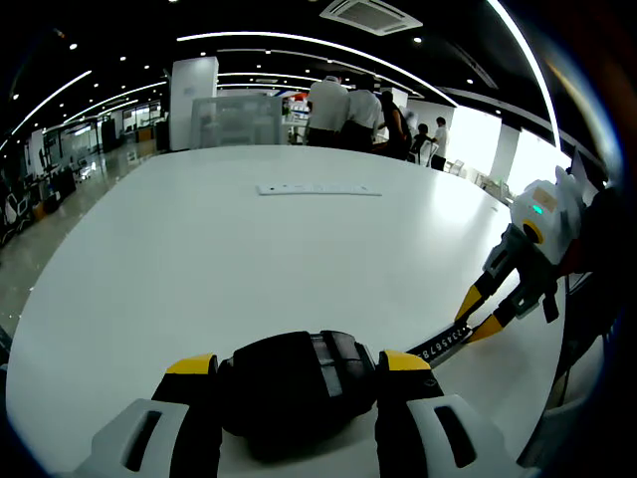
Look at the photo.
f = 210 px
Is the spot at pixel (442,309) located more distant from the camera compared to the spot at pixel (461,159)? Write 1 for yes and 0 for no.
Answer: 0
How do the spot at pixel (421,308) and the rounded case seen at (300,382) compare, which is closer to the camera?
Answer: The rounded case seen at (300,382)
Which one is closer to the lens, the spot at pixel (448,291) or the spot at pixel (148,290), in this image?
Answer: The spot at pixel (148,290)
Is the spot at pixel (299,309) at less than 0.1 meters from the camera? Write 1 for yes and 0 for no.
Answer: 0
Between the rounded case seen at (300,382) and the spot at pixel (421,308), how far is it?
Answer: Approximately 0.197 meters
Depth of the spot at pixel (340,194) from the viewer?
Answer: Approximately 0.455 meters
